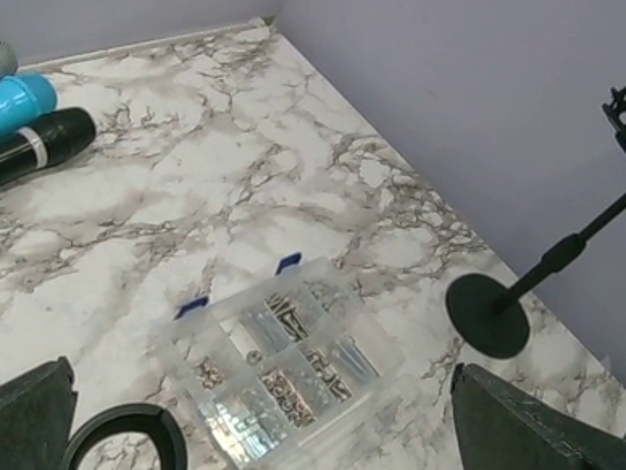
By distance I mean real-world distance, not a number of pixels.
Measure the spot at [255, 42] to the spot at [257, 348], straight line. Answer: 48.4 cm
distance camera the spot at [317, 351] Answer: 58.8 cm
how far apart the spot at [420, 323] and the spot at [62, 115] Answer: 41.7 cm
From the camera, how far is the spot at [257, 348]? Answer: 56.3 cm
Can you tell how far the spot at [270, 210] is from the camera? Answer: 69.0 cm
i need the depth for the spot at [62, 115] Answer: 58.6 cm
